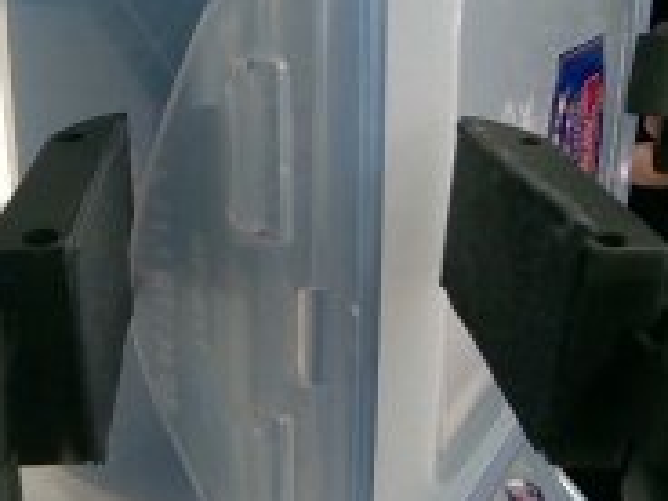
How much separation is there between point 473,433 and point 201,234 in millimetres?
99

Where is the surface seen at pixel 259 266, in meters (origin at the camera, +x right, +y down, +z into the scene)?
(-0.012, 0.002, 0.124)

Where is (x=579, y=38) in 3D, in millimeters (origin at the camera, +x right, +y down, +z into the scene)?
(67, -59, 222)

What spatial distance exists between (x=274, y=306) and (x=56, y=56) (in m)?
0.069

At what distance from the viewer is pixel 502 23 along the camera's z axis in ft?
0.578

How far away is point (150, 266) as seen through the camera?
0.141 meters

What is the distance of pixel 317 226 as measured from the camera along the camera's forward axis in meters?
0.116

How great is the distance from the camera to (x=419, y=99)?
0.454 feet

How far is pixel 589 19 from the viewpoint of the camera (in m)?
0.228

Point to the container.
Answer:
(379, 38)

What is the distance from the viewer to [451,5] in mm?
146

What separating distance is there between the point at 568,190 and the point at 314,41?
0.037 metres

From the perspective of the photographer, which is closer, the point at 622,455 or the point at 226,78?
the point at 622,455

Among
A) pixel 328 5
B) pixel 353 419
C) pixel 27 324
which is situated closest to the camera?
pixel 27 324

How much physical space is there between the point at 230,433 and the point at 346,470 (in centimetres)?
2.4

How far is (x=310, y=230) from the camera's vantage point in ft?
0.382

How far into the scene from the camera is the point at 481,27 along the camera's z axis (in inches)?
6.55

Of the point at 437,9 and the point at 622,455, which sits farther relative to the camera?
the point at 437,9
